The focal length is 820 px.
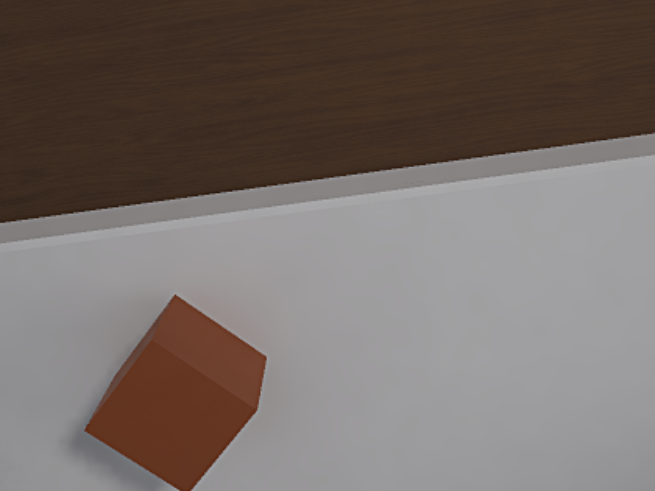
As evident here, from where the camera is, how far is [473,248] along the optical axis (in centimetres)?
22.0

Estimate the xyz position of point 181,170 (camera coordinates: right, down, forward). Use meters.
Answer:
(-0.188, -0.096, 1.060)

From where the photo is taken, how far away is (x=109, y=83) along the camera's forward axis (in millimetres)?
1028

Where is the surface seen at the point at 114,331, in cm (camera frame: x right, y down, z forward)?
(-6.0, 2.4, 22.8)

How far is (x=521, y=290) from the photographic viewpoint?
0.734 ft

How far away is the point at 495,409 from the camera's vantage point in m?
0.235

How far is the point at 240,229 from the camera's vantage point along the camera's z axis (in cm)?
21.9

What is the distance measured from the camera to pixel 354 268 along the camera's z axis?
22.2cm

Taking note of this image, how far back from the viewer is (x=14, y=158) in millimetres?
1056

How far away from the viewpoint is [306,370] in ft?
0.759

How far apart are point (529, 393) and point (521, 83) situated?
0.848 metres

